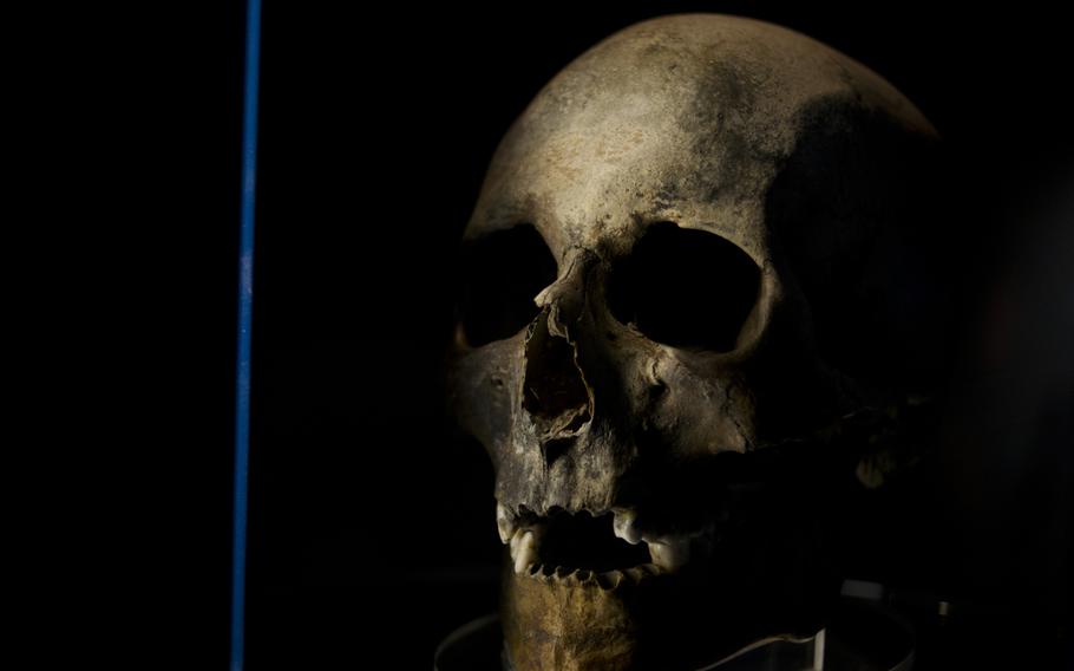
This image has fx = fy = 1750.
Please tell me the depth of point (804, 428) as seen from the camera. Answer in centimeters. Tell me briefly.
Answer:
Relative to the camera, point (804, 428) sits at a depth of 44.2 cm.
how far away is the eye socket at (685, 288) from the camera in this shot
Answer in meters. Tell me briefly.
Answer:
The z-distance from the camera to the eye socket at (685, 288) is 0.475 m.
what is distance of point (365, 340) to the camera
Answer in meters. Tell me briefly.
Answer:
From where the picture was taken, point (365, 340) is about 0.506 m away.
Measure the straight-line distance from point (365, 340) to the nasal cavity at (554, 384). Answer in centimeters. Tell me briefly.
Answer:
Going straight from point (365, 340) to the nasal cavity at (554, 384) covers 9.5 cm.
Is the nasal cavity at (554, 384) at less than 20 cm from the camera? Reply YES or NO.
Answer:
NO
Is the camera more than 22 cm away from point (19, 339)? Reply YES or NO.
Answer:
YES
